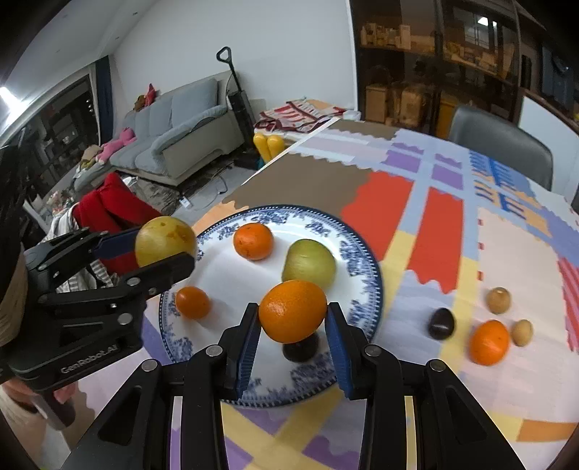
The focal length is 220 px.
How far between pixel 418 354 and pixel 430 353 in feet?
0.04

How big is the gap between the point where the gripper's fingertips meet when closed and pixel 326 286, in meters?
0.05

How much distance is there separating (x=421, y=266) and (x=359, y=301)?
0.271 ft

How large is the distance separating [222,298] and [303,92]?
164.7 centimetres

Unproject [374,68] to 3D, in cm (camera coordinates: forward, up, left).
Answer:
(83.2, 95.5, -43.1)

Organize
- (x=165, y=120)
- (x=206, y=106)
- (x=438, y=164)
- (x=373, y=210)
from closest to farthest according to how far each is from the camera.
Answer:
(x=373, y=210), (x=438, y=164), (x=206, y=106), (x=165, y=120)

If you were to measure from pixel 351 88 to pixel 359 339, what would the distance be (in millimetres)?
1556

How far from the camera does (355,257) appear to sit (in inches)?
8.12

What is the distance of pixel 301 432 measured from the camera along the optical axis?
0.12m

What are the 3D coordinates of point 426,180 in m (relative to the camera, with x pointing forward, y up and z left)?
(0.295, 0.109, -0.211)

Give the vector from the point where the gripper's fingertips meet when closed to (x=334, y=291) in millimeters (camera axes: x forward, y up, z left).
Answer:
(63, -1, -35)

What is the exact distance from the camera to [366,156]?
356mm

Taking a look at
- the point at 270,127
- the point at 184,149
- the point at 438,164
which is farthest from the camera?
the point at 184,149

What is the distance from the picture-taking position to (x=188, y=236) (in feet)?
0.47

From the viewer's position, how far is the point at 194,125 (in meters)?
1.39

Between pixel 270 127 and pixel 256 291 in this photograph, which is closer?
pixel 256 291

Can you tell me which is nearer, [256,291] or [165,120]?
[256,291]

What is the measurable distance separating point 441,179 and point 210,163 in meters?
2.13

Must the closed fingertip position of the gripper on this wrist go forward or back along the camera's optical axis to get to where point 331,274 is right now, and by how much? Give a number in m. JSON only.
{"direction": "forward", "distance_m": 0.044}

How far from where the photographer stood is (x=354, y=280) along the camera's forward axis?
7.59 inches

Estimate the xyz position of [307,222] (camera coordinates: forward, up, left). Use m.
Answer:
(0.247, 0.030, -0.016)

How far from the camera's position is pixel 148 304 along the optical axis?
0.21 m

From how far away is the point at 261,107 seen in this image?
1.61m

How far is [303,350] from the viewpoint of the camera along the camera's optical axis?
146 millimetres

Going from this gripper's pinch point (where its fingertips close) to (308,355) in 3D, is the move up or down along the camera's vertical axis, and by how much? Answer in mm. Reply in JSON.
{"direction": "down", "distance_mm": 40}

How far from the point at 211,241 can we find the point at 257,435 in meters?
0.20

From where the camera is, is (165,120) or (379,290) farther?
(165,120)
